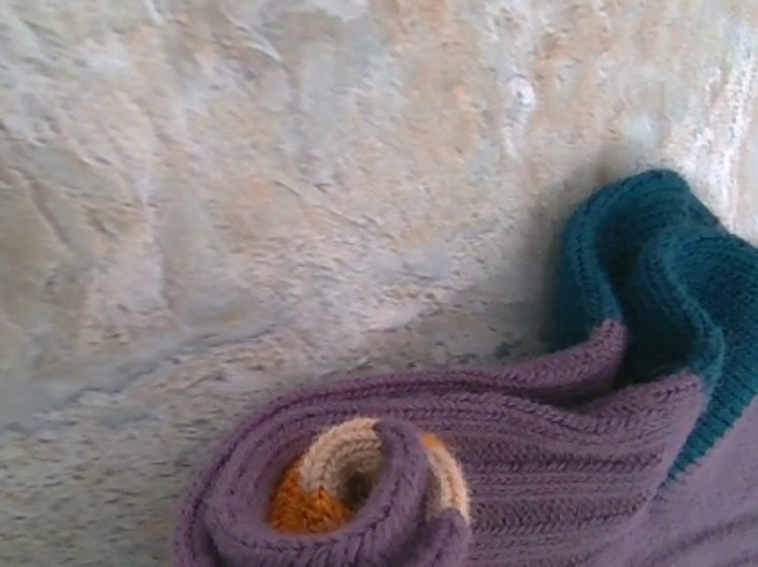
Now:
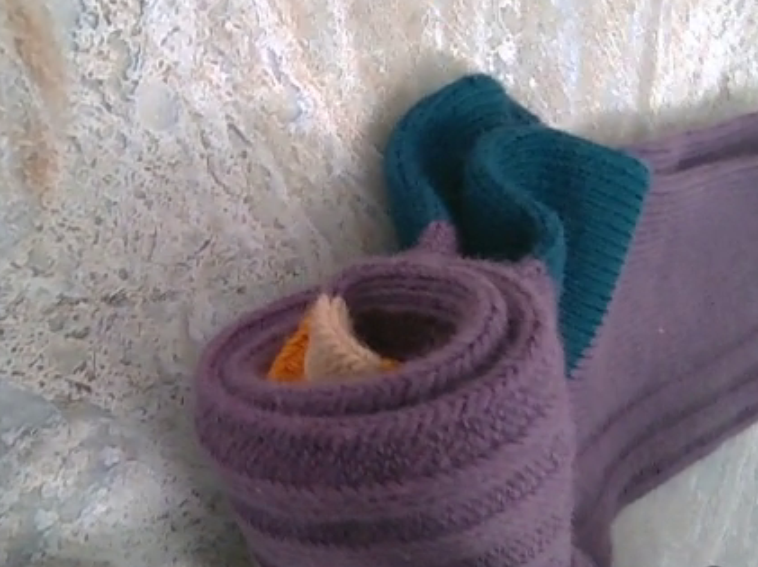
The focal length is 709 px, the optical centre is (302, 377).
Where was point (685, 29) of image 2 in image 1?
out of view
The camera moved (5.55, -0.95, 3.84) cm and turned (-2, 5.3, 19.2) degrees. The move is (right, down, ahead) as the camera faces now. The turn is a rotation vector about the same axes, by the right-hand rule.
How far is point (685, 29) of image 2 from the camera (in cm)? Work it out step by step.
In image 1: out of view, so can't triangulate
Depth ≈ 16.3 cm
